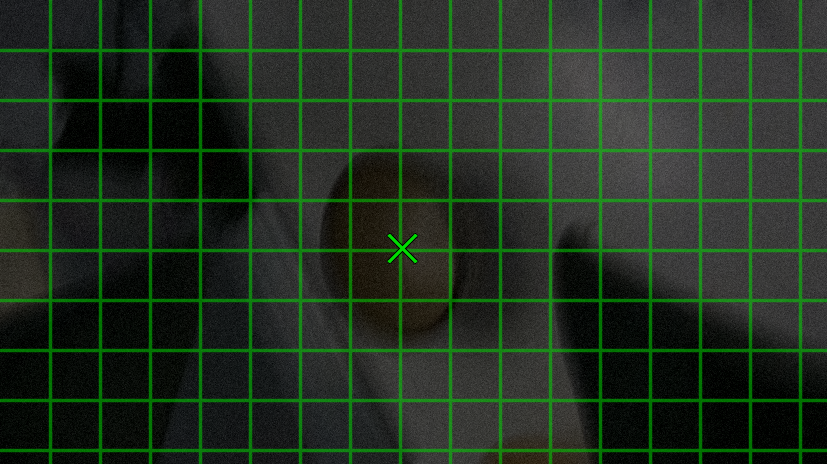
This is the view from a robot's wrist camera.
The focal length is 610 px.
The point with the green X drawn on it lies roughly 26.6cm from the fingertips.
